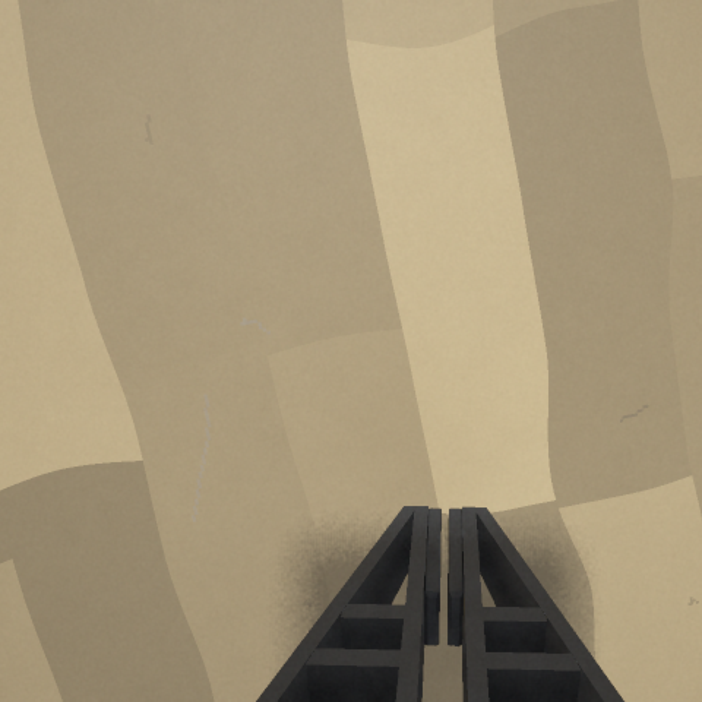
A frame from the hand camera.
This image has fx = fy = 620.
Input: Do you need to move left to be aligned with the spot at pixel 154,332?
[A] Yes
[B] No
Output: [A]
Input: I need to point straight at the spot at pixel 419,407. How much left/right, how much up/down?
Output: 0.4 cm left, 1.2 cm up.
Input: How far ahead, along the approach direction, is the spot at pixel 353,95 from the gripper fingers?
Output: 2.0 cm.
Input: Along the line the hand is pointing, how far ahead of the fingertips does the spot at pixel 154,332 lie?
Output: 0.9 cm.
Input: In gripper-forward terms, how far away is the spot at pixel 419,407 from the tips?
[A] 4.8 cm
[B] 1.1 cm
[C] 2.2 cm
Output: [B]
Input: Before approaching the spot at pixel 353,95, how far must I move horizontally and vertically to be lined up?
[A] 1.2 cm left, 5.2 cm up
[B] 1.2 cm left, 5.2 cm down
Output: [A]
Input: how far up or down should you move the gripper, in its own frame, to line up on the spot at pixel 154,332?
[A] 2.4 cm down
[B] 2.4 cm up
Output: [B]
